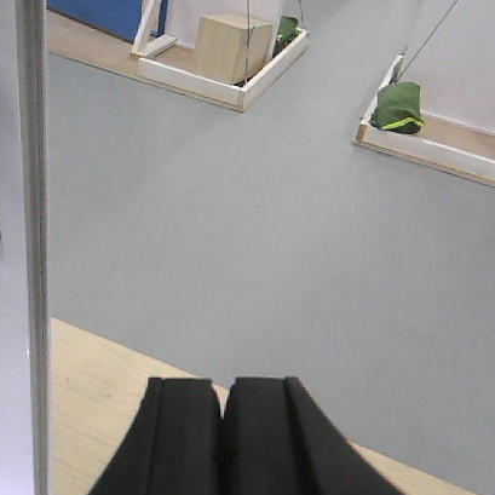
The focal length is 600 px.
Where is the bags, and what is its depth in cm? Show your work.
Location: (396, 108)
Endpoints: (375, 108), (420, 108)
Span in pixels = 420 - 375 = 45 px
True span ≈ 19.3 cm
Depth = focal length · true span / span in pixels = 600 · 19.3 / 45 = 257.3 cm
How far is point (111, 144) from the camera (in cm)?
224.9
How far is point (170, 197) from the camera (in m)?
2.02
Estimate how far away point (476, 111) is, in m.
2.91
